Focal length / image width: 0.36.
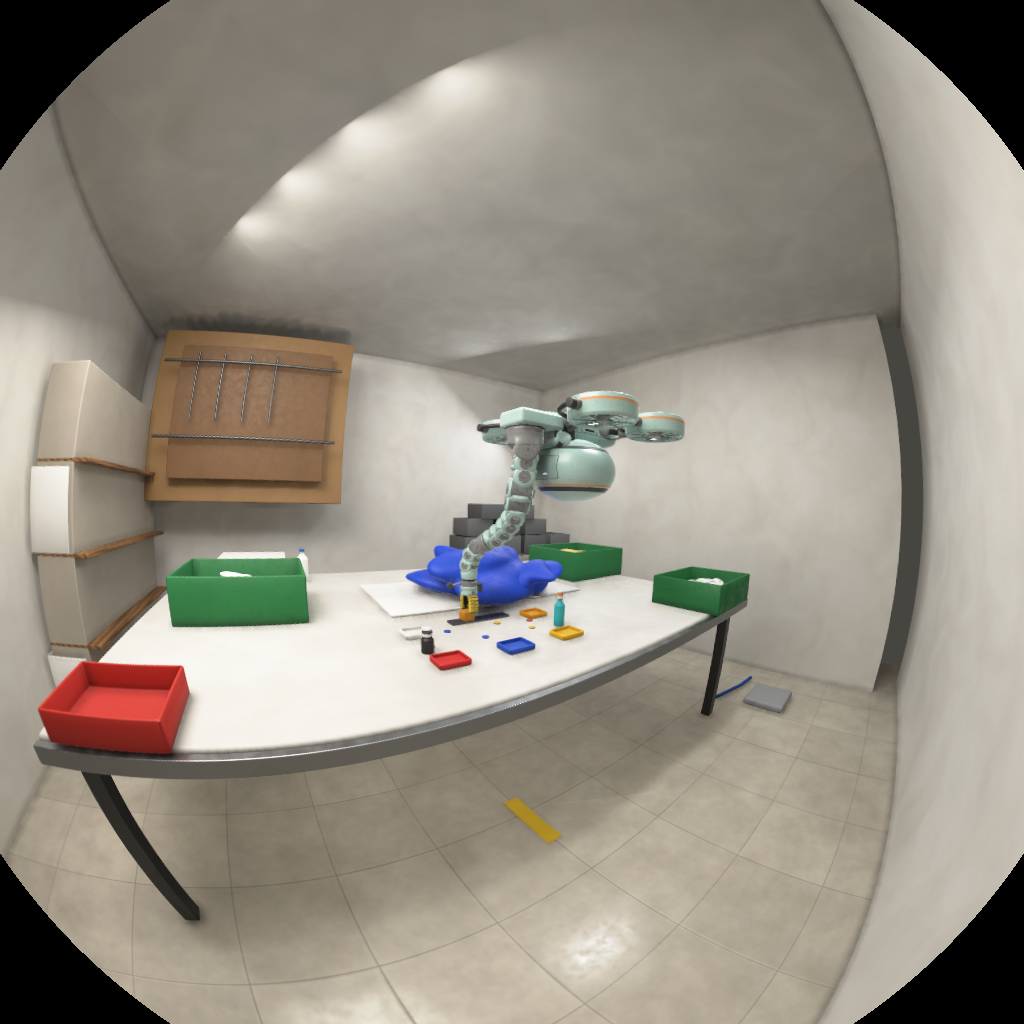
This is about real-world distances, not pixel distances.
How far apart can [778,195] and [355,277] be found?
252.7cm

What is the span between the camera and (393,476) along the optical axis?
361.7 cm

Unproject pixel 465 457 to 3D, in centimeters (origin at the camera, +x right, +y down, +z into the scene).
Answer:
(-51.9, -60.9, 409.4)

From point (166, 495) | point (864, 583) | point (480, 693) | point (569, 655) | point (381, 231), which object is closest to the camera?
point (480, 693)

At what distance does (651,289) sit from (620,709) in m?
2.788

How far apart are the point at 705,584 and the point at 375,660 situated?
145.4 cm

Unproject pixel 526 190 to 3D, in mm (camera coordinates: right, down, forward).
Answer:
(69, -1530, 1299)

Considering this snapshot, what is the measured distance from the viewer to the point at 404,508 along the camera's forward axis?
3698 mm

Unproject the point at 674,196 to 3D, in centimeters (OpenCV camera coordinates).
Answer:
(77.7, -150.9, 119.8)

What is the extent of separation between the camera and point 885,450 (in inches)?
63.56

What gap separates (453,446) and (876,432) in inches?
156.30

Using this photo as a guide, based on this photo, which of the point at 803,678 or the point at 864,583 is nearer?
the point at 864,583

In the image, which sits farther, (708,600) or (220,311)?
(220,311)

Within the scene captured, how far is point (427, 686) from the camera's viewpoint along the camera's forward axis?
908mm

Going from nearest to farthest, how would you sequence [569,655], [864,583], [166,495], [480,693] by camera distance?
[480,693] < [569,655] < [864,583] < [166,495]

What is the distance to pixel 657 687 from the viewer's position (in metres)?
2.318

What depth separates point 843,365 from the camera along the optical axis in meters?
1.816

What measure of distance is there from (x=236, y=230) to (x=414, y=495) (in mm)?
2940

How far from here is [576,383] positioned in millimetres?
4193

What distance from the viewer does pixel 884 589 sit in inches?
63.17

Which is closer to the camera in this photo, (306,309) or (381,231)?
(381,231)

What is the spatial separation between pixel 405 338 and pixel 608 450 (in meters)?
2.337

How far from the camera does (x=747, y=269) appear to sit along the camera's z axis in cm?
162.1
